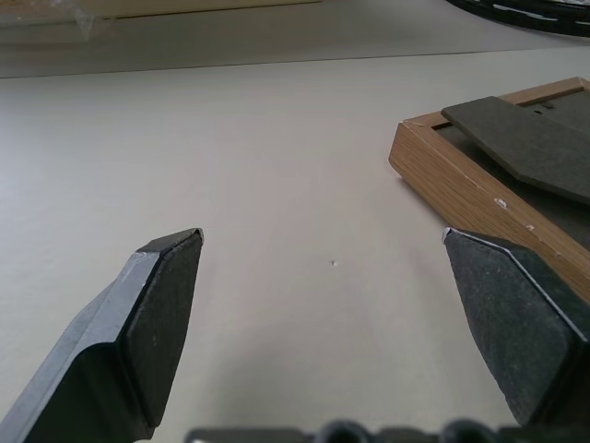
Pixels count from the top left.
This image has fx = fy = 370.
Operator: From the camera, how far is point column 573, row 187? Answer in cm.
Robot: 11.6 cm, roughly.
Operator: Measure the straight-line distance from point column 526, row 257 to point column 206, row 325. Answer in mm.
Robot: Straight line: 77 mm.
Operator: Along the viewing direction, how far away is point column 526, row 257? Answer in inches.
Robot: Approximately 2.9 in.
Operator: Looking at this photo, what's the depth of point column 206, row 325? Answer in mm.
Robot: The camera is 95 mm from point column 206, row 325.
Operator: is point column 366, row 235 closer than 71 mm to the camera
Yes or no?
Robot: No.
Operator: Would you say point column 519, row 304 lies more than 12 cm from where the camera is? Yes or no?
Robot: No.
